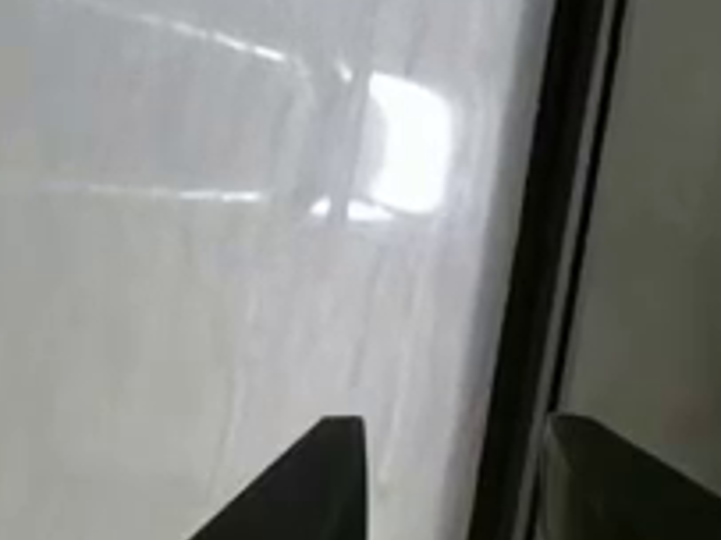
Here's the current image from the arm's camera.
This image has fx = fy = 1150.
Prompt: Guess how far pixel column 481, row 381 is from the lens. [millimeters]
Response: 387 millimeters.

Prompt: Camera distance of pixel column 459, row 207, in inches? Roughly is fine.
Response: 14 inches.

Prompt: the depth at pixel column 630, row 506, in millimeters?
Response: 87 millimeters.

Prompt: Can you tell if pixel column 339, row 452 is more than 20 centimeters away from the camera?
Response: No.

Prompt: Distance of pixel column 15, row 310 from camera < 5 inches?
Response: No.

